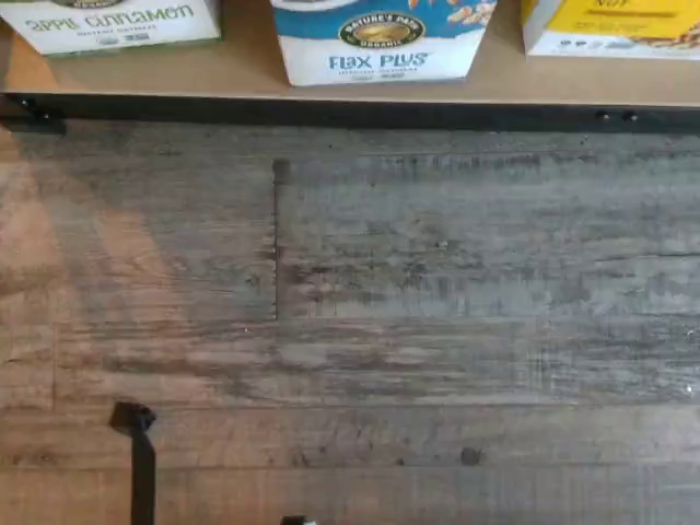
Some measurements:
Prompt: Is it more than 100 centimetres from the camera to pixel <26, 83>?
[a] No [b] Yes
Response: a

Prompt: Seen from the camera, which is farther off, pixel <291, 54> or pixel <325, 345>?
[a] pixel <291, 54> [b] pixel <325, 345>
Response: b

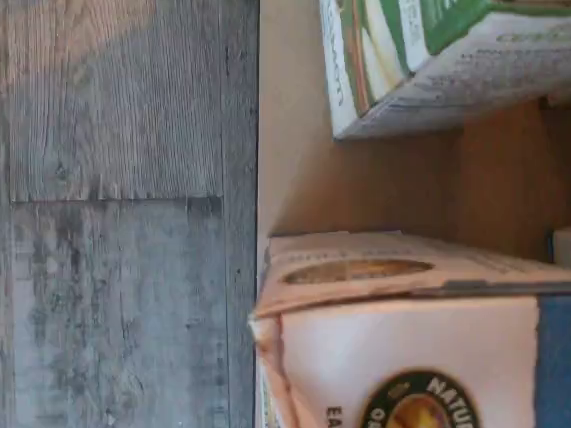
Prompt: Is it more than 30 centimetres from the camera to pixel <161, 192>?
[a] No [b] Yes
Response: b

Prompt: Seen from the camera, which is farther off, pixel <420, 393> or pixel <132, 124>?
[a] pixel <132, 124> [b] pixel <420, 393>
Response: a

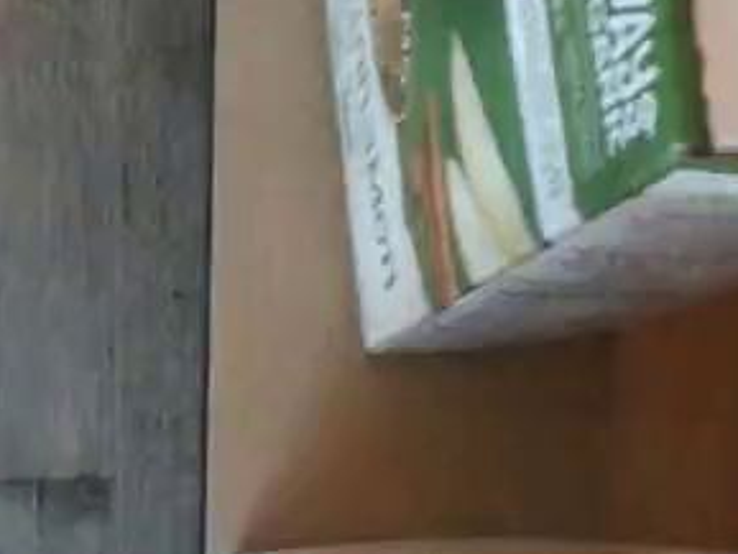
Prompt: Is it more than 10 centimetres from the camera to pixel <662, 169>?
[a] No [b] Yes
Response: b

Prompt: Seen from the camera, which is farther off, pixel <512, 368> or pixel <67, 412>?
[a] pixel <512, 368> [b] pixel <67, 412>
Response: b

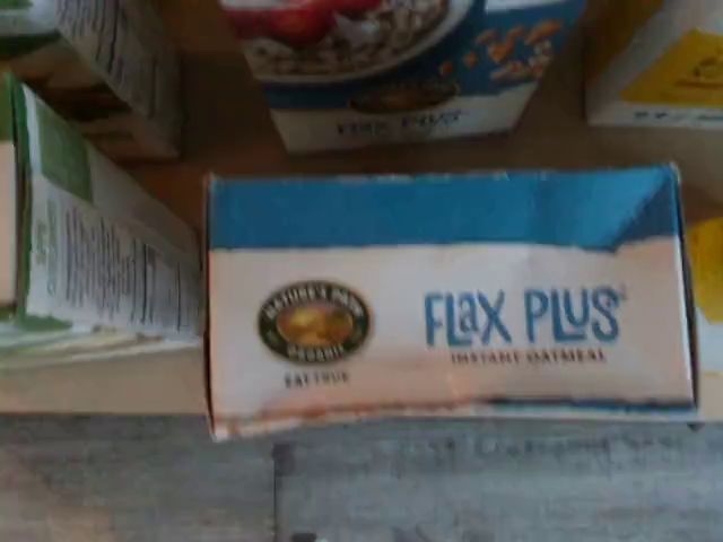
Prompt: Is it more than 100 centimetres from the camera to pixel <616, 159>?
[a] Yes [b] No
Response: b

